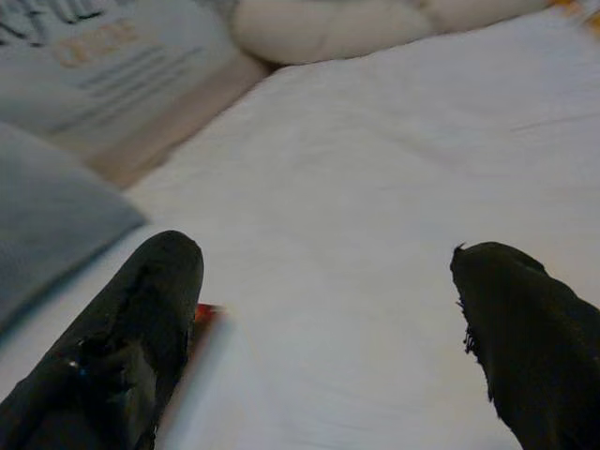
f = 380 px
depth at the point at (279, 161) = 55.6 centimeters.
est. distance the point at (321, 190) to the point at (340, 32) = 63.0 centimeters.
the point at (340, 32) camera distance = 92.3 centimeters.
